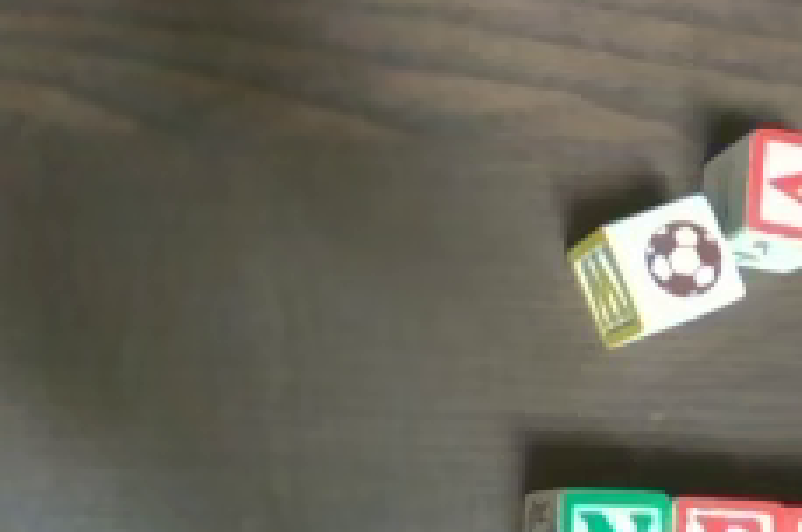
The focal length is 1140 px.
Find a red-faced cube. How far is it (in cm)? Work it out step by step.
Pixel: (786, 176)
Edge pixels: (782, 131), (782, 271)
Apparent size = 271 - 131 = 140 px
Real size ≈ 3.8 cm
Distance from the camera = focal length * real size / apparent size = 1140 * 3.8 / 140 = 30.9 cm
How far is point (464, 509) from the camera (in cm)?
31.5
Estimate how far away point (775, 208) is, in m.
0.303
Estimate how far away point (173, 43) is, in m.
0.331
